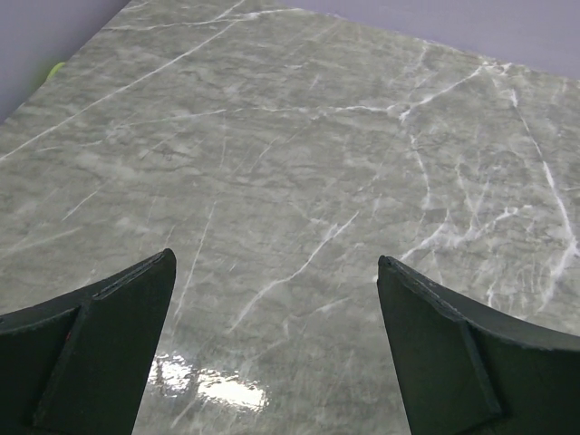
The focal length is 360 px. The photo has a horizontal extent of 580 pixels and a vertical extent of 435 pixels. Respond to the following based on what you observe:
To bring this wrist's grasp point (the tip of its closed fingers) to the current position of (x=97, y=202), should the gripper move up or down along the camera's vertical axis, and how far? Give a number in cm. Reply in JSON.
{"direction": "up", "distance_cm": 3.0}

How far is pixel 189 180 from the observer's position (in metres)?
0.272

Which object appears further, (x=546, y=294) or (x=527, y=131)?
(x=527, y=131)

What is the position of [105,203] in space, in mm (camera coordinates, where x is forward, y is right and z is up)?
(251, -131, 12)

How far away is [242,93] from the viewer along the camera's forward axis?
0.335 meters

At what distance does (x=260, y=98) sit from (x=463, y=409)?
12.13 inches

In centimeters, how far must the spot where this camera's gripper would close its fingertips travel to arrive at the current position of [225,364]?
9.1

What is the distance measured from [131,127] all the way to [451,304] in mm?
284

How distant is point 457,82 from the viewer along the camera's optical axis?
391 millimetres

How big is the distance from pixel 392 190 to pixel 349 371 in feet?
0.488

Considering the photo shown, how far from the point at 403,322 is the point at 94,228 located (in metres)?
0.212

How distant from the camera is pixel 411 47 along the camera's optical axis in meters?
0.419

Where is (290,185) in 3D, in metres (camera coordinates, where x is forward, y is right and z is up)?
(0.281, 0.001, 0.027)

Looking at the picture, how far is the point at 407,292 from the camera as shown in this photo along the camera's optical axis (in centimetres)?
11.1

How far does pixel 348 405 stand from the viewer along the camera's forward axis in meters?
0.200

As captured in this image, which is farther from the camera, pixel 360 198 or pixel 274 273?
pixel 360 198

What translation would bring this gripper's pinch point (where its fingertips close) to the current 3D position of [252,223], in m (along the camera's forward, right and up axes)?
(0.109, -0.020, 0.015)

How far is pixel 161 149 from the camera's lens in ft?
0.934

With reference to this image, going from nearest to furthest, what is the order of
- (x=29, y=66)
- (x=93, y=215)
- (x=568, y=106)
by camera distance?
(x=93, y=215) < (x=29, y=66) < (x=568, y=106)

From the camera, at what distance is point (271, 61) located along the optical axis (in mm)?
368

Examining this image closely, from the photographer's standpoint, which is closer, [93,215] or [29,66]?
[93,215]

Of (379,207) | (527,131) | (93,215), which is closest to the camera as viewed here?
(93,215)

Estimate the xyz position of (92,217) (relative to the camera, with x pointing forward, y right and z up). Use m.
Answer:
(0.244, -0.136, 0.001)

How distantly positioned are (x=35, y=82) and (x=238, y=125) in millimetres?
191

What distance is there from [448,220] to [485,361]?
9.20 inches

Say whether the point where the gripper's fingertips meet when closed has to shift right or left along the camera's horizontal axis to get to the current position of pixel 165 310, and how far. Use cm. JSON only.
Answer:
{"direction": "left", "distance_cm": 4.3}

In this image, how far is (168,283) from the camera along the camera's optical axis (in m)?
0.144
